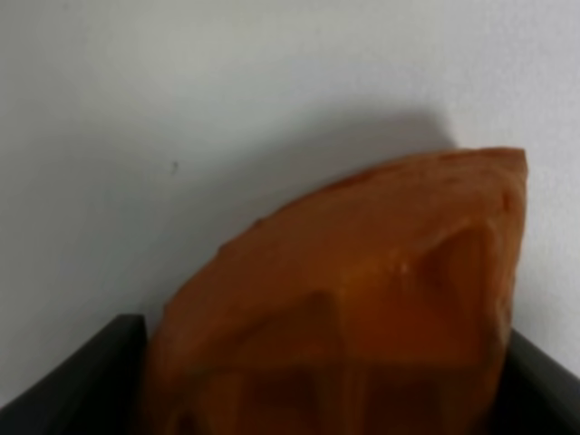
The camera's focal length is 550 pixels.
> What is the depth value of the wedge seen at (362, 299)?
0.080 m
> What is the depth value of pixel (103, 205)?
0.113 m
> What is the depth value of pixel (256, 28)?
0.102 m
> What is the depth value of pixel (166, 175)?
0.111 m
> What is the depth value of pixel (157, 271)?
0.116 m
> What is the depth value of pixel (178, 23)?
0.103 m
